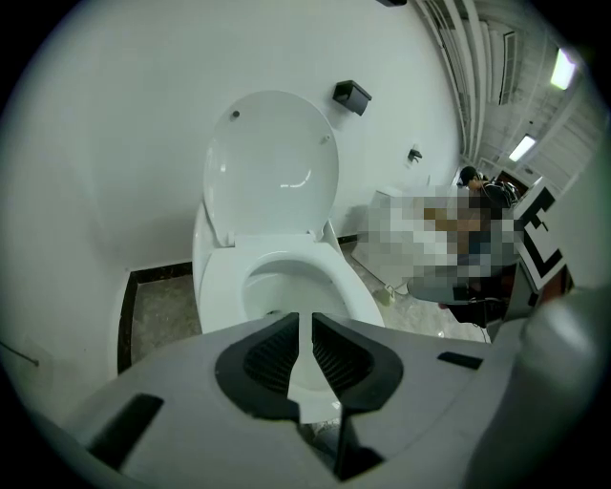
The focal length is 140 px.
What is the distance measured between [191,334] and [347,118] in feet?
4.275

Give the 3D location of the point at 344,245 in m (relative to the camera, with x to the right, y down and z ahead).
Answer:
(0.378, 0.029, 1.371)

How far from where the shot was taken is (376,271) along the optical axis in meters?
1.087

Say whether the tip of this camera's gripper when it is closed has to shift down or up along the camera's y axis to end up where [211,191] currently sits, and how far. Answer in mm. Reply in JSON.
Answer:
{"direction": "up", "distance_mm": 171}

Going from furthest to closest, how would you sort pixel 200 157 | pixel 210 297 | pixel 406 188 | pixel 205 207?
pixel 406 188 → pixel 200 157 → pixel 205 207 → pixel 210 297

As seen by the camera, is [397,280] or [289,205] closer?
[289,205]

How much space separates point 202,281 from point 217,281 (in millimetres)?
29

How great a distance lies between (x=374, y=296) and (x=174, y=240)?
1.234 metres

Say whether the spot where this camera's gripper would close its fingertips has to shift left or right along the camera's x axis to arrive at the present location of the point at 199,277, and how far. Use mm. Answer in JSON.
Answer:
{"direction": "left", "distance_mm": 223}

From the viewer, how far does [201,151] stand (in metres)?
0.424

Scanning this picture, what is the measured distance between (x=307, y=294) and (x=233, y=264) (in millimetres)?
269

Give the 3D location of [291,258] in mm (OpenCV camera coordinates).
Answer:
(-36, 41, 380)

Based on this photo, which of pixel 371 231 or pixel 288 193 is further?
pixel 371 231

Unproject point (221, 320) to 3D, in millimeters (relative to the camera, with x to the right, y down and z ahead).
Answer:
(-139, 130, 204)

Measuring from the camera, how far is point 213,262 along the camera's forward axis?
27.9 centimetres

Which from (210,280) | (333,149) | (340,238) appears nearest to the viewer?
(210,280)

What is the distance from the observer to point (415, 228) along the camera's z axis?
2.894ft

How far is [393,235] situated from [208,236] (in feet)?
3.410

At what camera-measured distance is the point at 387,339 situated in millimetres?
59

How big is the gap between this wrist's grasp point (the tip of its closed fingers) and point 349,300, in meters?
0.235

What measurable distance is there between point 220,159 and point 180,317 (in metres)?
0.657

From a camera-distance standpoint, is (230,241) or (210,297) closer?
(210,297)

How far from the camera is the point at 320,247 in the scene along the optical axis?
1.395 feet

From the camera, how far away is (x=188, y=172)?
439mm

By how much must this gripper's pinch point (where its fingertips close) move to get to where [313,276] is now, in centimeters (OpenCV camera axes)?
(1.8, 5.2, 33.5)

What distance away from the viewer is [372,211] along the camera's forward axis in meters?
0.993

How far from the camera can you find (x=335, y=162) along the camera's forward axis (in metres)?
0.397
